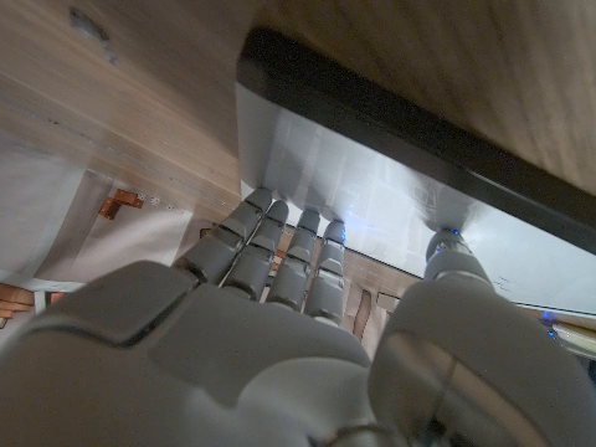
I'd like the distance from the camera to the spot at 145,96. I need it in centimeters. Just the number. 18.8
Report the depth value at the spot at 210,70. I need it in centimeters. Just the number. 13.6
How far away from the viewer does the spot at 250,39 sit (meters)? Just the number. 0.101
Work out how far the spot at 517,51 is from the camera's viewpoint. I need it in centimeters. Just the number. 7.7
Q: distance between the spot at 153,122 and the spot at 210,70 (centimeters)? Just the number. 12.1
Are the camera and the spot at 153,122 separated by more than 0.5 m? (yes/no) no
